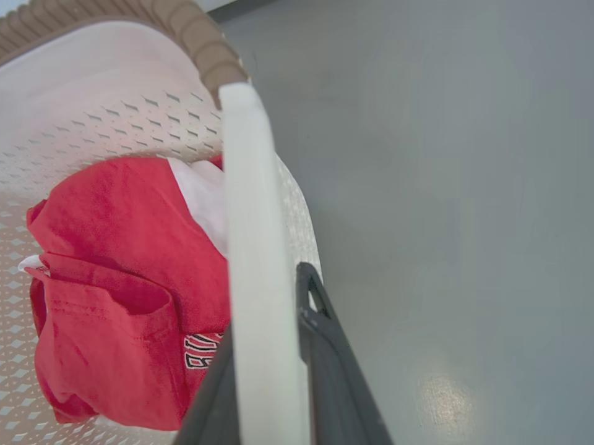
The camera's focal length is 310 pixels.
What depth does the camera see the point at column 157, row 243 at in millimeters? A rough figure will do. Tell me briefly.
The camera is 161 mm from the point at column 157, row 243.

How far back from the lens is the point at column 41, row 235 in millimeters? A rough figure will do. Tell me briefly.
Depth: 177 mm.

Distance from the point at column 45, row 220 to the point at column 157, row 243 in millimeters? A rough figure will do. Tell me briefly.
83 mm or so.

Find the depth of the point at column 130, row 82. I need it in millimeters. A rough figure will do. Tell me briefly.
Close to 118 mm.

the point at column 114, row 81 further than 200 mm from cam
no

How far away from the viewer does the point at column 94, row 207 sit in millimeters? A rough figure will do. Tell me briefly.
Close to 172 mm.

